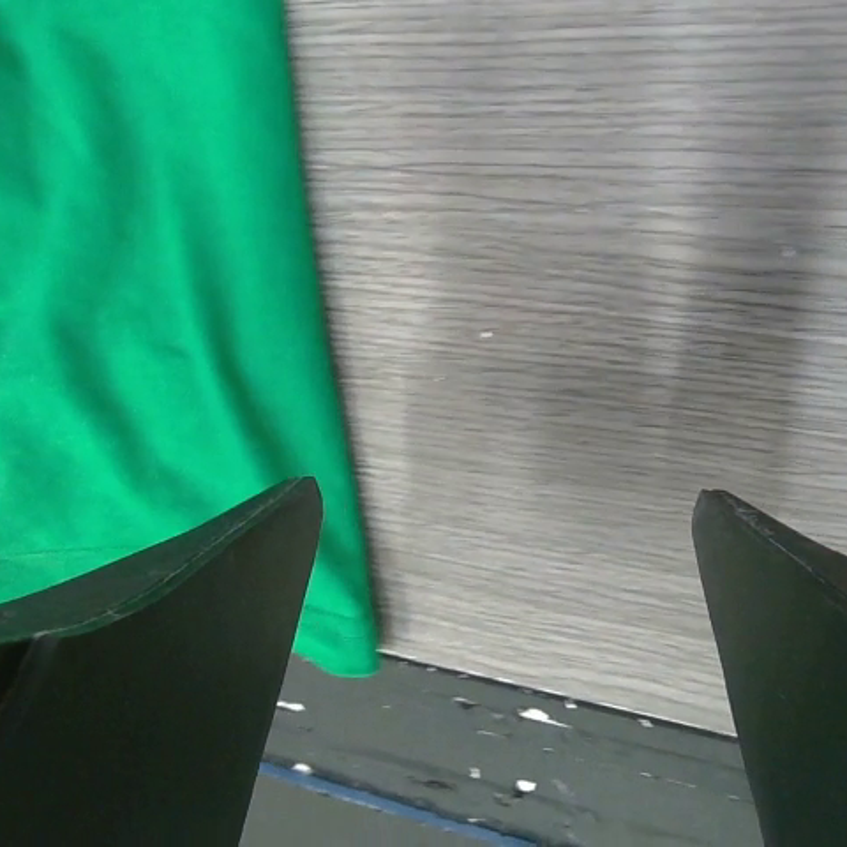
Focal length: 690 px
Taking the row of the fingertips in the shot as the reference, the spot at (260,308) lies above it.
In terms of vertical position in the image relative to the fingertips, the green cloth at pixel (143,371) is further up.
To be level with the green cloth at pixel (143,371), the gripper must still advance 6.4cm.
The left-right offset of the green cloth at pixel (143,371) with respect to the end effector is 11.1cm to the left.
